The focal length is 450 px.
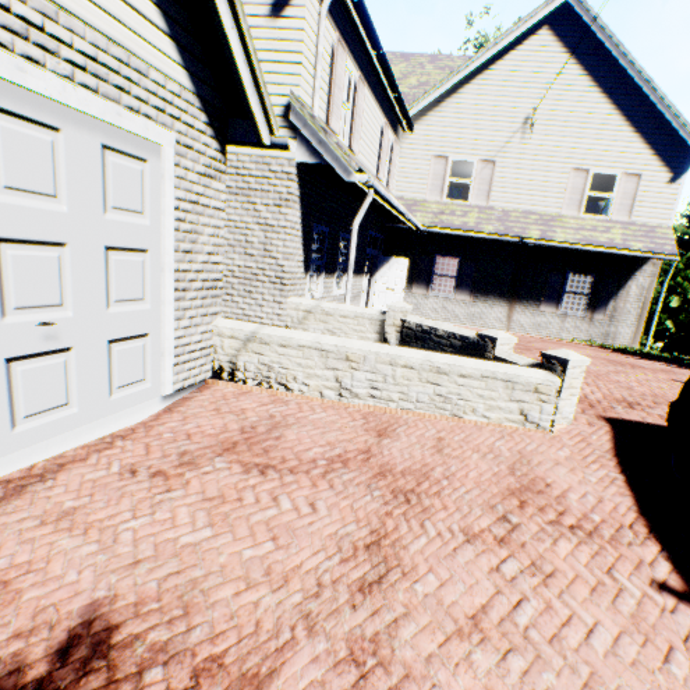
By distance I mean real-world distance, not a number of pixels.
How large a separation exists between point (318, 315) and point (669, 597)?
6.96 meters

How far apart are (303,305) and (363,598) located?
257 inches

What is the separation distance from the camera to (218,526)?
12.2 ft

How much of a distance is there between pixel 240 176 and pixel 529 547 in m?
7.92

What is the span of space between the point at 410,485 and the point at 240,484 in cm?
167

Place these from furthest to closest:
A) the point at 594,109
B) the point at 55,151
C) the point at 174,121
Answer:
the point at 594,109 > the point at 174,121 > the point at 55,151

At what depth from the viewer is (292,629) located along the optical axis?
2.77 m

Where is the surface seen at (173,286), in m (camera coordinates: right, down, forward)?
(-2.02, -0.67, 5.63)

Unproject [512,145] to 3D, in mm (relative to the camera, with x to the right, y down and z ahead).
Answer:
(6127, -7133, 16407)

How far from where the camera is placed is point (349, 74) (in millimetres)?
10969

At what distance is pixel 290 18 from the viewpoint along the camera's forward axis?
8160 mm

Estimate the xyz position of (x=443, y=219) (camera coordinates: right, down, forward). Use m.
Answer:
(3.69, -4.51, 16.55)

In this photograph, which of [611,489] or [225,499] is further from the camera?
[611,489]

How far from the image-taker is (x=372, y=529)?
372cm

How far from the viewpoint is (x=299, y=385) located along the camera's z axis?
635 centimetres

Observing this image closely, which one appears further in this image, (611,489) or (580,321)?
(580,321)

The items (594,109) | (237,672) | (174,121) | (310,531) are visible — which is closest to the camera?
(237,672)

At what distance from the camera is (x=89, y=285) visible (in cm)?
453

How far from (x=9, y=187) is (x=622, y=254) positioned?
16.2 meters

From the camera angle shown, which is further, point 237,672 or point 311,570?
point 311,570

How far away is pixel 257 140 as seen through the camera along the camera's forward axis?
20.4 feet

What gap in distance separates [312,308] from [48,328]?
5.19 meters

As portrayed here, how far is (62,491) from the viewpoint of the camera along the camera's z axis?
155 inches
